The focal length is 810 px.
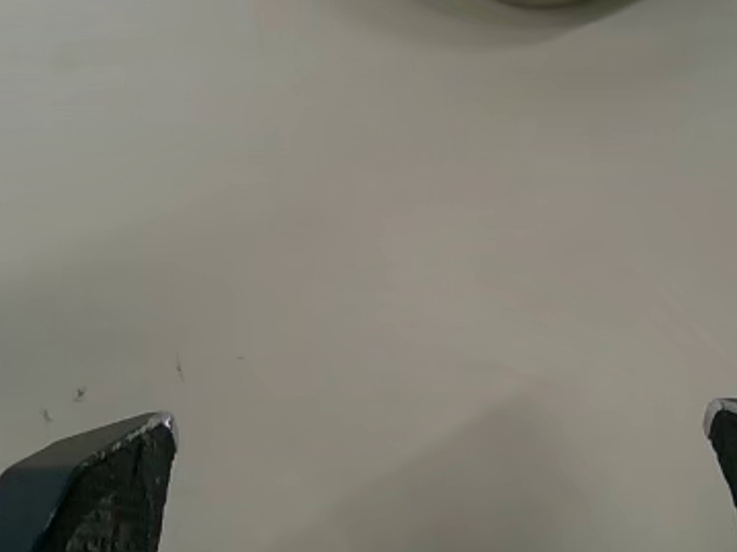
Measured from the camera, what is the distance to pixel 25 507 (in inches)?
2.63

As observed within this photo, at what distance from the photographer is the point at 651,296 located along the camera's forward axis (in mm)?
172

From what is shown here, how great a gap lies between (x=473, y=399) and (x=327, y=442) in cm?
2.9

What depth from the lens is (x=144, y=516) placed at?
88 mm

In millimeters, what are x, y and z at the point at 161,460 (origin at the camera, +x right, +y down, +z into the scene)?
(-25, 22, 95)

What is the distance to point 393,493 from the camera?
0.14m

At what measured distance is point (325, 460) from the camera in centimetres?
14.0

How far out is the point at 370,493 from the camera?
13.7 cm

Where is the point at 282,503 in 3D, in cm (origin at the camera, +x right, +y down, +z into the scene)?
(-1.5, 3.9, 13.4)

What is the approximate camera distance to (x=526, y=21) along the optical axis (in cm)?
23.3

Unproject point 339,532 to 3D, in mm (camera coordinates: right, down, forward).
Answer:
(-5, 43, 132)

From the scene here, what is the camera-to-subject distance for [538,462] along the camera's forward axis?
0.469ft

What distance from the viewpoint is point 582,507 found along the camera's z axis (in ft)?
0.45
